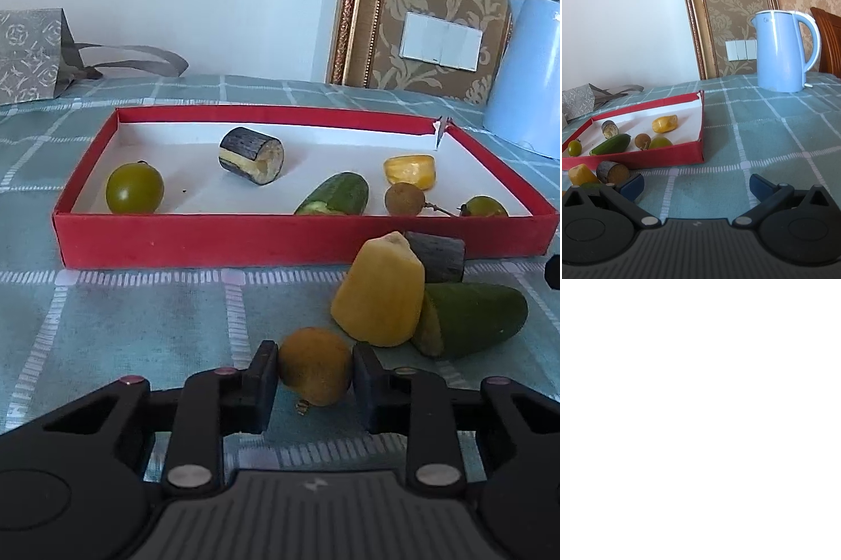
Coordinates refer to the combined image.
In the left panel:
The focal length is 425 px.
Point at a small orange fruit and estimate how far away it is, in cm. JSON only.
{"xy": [315, 372], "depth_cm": 13.7}
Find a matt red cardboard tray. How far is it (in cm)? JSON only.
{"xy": [217, 235], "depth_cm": 20.3}
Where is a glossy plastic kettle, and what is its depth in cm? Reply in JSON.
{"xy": [546, 83], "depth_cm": 49.3}
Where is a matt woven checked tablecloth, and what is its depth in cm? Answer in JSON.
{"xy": [36, 304], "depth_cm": 17.4}
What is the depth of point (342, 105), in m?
0.542
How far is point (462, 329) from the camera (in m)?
0.173
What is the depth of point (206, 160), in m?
0.324
